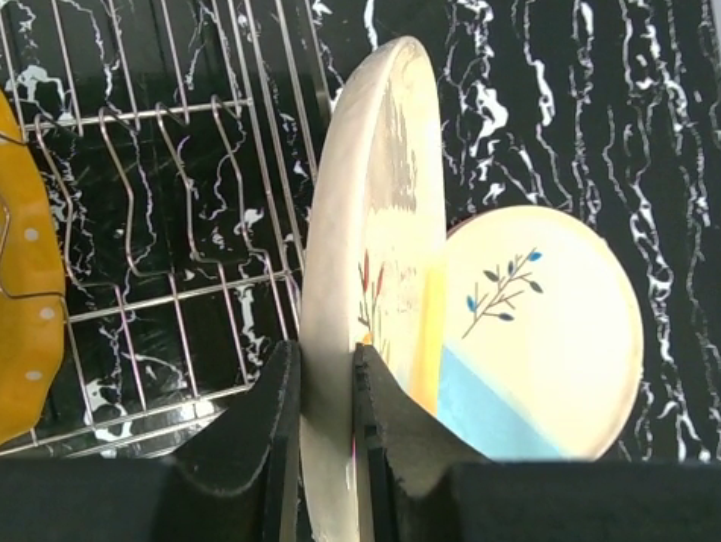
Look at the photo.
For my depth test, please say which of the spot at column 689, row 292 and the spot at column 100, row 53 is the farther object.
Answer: spot at column 689, row 292
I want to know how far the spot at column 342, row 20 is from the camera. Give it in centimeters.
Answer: 41.9
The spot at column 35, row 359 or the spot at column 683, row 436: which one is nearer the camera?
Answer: spot at column 35, row 359
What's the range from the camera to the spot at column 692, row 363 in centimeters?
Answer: 52.3
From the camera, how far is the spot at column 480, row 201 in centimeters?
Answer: 45.2
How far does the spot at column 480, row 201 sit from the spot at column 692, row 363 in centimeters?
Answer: 25.2
